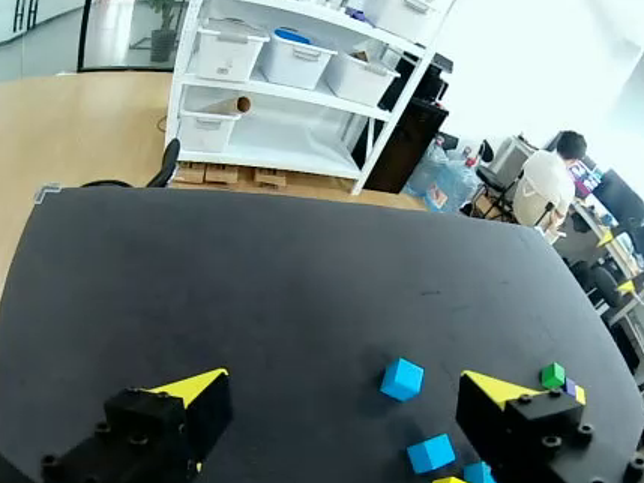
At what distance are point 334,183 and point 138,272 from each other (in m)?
1.737

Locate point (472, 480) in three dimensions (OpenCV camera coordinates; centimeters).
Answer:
(15.0, 24.3, 22.6)

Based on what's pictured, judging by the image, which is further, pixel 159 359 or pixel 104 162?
pixel 104 162

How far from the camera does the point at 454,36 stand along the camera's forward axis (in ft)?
5.778

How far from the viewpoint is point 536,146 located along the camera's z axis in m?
2.504

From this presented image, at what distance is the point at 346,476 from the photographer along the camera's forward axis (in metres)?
0.220

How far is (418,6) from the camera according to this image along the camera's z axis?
1.120 meters

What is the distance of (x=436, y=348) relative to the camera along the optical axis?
0.360 m

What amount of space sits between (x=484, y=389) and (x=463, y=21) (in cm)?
246.3

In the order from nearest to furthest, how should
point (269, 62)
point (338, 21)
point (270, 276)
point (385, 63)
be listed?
point (270, 276) < point (338, 21) < point (269, 62) < point (385, 63)

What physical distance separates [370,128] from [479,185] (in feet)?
3.601

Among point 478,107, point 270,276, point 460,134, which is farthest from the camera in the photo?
point 460,134

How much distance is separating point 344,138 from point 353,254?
1829 mm

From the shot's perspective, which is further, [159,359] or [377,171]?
[377,171]

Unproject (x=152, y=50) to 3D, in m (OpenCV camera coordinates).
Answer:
(-1.640, -1.839, 2.292)

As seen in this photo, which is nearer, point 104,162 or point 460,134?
point 104,162

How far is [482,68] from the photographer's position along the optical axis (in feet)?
6.460

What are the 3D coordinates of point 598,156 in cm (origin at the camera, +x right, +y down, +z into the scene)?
(282.6, -95.0, 225.4)

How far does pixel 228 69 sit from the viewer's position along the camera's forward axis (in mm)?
1151

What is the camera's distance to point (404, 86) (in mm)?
1568

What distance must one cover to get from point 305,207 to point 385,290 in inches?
6.56

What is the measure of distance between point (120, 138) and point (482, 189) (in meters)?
2.710

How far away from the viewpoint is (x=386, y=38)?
48.39 inches
